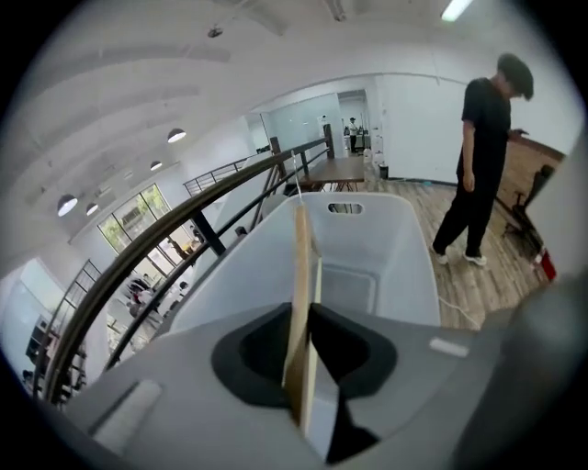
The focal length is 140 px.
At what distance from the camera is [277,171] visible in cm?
337.6

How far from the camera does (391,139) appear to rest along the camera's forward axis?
2.121 meters

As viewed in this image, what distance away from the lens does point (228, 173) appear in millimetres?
4338

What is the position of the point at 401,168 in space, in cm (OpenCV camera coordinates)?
(212.9, -137.2, 233.3)

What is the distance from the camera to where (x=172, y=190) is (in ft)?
16.543

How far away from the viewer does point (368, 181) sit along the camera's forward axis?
2670 millimetres

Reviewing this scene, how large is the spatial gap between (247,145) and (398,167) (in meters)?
3.984

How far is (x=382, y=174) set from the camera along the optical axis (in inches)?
102.16

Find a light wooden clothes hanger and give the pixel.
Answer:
[300, 274]

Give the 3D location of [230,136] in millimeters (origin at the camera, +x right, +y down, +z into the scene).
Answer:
(-2108, -3020, 3476)

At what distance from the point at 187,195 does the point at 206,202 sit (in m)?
7.442

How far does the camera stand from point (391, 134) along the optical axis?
205.9 centimetres

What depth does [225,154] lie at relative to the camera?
391.1 centimetres

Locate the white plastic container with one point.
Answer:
[404,267]
